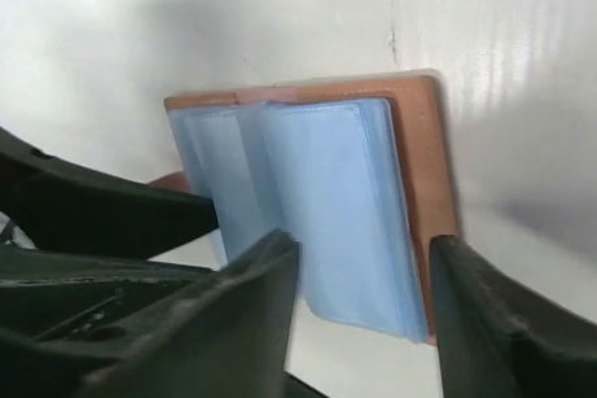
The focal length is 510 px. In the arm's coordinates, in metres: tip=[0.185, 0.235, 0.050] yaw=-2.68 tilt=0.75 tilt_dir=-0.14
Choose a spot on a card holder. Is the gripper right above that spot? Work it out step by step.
Card holder: pixel (336, 189)
Going straight down, the gripper lands at: (430, 194)
Error right in the picture ≈ -0.041 m
Error up in the picture ≈ -0.010 m
Picture right, in the arm's axes = (cos(yaw), sin(yaw)) = (cos(-2.68), sin(-2.68)) = (-0.895, -0.445)
Picture up, in the arm's axes = (-sin(yaw), cos(yaw)) = (0.445, -0.895)
Move = error right × picture right + error up × picture up = -0.041 × (-0.895, -0.445) + (-0.010) × (0.445, -0.895) = (0.032, 0.027) m
Goal = tip + move = (0.185, 0.235) + (0.032, 0.027) = (0.217, 0.262) m
Distance to move = √(0.032² + 0.027²) = 0.042 m
Lined up (within 0.02 m)? 0.042 ≥ 0.02, so no
